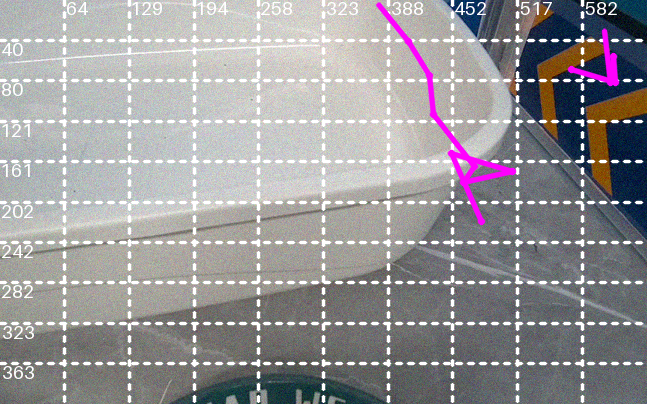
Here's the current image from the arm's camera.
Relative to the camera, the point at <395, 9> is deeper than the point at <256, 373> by 13.7 centimetres.
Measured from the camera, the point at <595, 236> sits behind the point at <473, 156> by 8.9 centimetres.
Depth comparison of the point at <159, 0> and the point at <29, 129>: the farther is the point at <159, 0>.
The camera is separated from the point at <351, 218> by 15.5 centimetres.
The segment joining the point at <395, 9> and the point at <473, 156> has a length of 21.4 centimetres.
